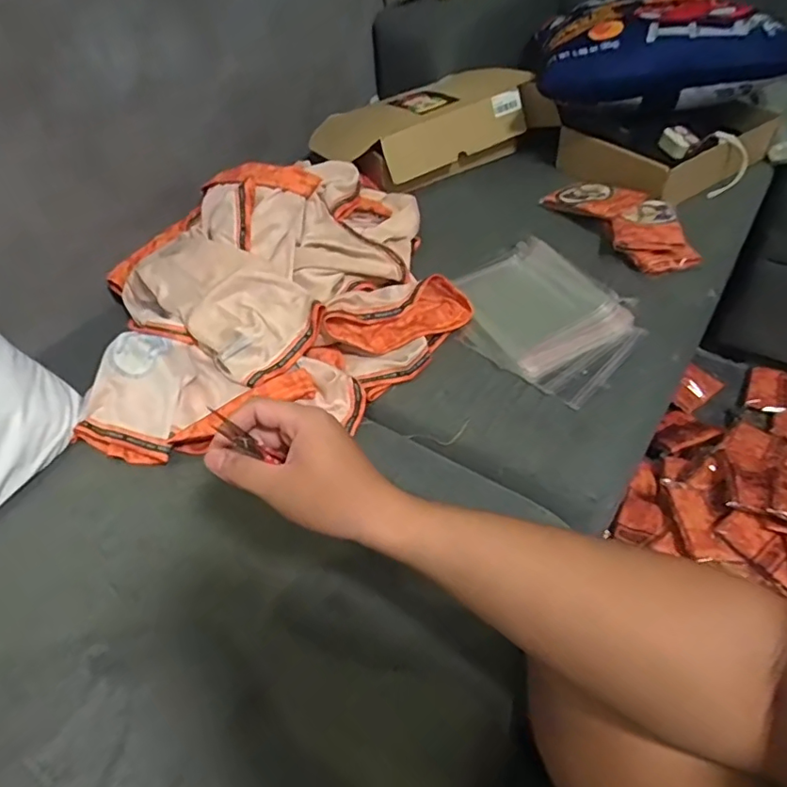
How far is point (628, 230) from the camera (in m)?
0.79
